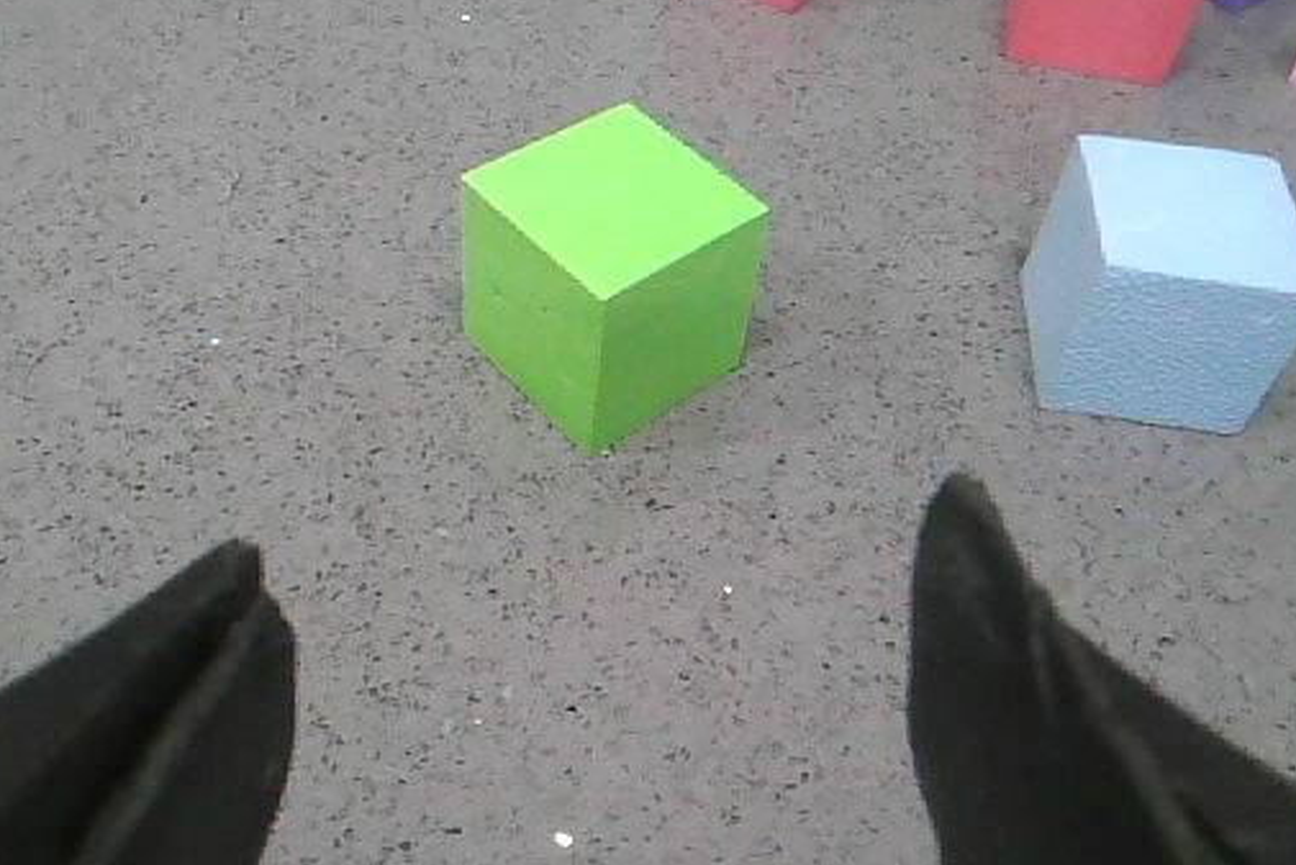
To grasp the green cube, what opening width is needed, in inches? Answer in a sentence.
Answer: Side to side, the width of the green cube is about 3.5 inches.
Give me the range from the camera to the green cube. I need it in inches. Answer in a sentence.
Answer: Seen from the camera, the green cube lies at a depth of 12.6 inches.
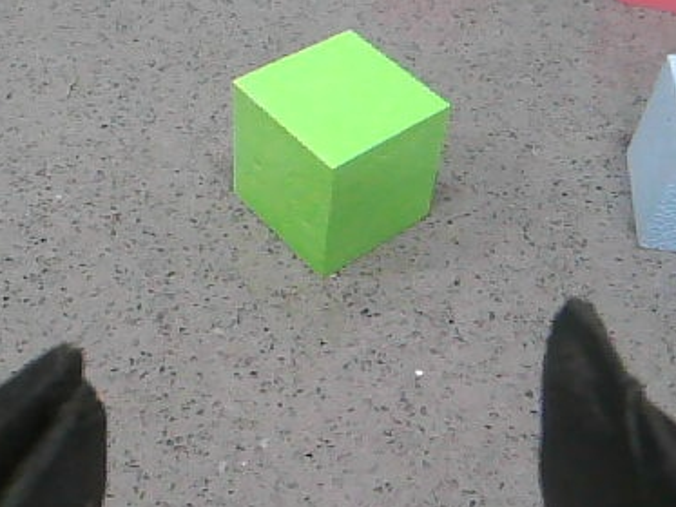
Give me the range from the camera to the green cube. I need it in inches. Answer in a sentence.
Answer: Seen from the camera, the green cube lies at a depth of 12.6 inches.
